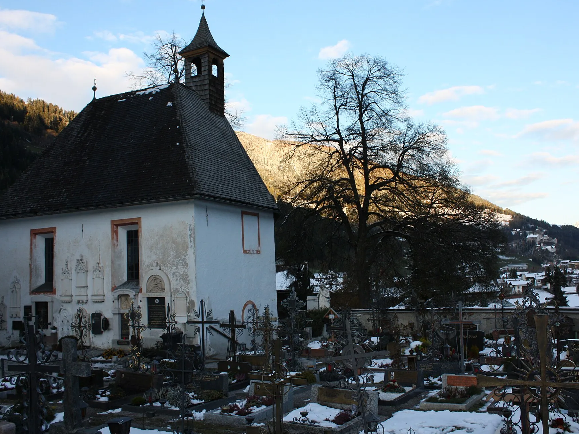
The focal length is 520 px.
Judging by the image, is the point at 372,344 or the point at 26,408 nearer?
the point at 26,408

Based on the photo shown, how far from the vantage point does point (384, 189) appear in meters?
25.5

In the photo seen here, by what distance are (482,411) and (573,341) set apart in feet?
11.5

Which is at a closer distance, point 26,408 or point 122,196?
point 26,408

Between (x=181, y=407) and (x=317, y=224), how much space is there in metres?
18.8

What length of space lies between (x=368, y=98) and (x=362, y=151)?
274 centimetres

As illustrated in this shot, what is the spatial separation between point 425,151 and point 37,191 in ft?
57.0

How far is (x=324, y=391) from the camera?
10.0m

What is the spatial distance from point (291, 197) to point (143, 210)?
992cm

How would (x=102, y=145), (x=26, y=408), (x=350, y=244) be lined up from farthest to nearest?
(x=350, y=244)
(x=102, y=145)
(x=26, y=408)

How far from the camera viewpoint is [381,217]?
25.4 meters

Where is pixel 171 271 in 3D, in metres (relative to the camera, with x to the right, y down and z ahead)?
(-4.06, 1.86, 17.96)

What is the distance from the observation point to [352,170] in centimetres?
2595

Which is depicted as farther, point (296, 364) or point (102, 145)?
point (102, 145)

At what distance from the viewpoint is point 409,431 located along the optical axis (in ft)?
26.8

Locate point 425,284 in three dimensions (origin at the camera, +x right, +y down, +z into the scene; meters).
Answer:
(6.23, 3.10, 23.57)

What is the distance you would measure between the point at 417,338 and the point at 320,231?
29.5 feet

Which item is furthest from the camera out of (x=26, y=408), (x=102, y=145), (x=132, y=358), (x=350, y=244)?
(x=350, y=244)

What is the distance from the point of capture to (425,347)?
16.3 meters

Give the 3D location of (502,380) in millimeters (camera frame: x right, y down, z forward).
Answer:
(2271, 1740, 5461)

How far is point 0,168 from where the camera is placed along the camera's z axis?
67231 mm

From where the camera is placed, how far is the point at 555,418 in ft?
27.0

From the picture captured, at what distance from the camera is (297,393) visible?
11881mm
